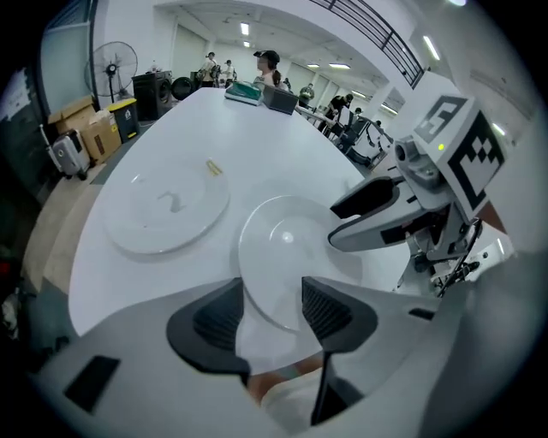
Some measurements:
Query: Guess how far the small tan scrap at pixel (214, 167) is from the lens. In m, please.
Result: 0.174m
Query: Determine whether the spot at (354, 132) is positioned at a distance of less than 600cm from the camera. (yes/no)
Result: Yes
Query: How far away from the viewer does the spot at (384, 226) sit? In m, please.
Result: 0.088m
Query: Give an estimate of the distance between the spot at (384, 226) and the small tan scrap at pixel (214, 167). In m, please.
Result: 0.215m
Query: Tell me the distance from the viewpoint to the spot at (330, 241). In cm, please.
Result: 13.9cm
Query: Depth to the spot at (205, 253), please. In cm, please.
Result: 11.0cm
